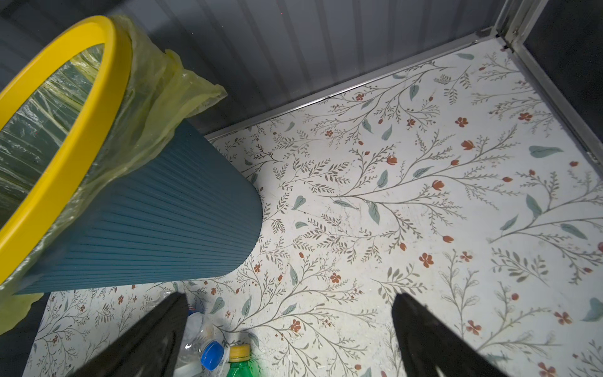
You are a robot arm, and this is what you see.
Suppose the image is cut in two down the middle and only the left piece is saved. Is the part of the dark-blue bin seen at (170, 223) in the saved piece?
yes
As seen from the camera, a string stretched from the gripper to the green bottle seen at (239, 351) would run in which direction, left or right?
left
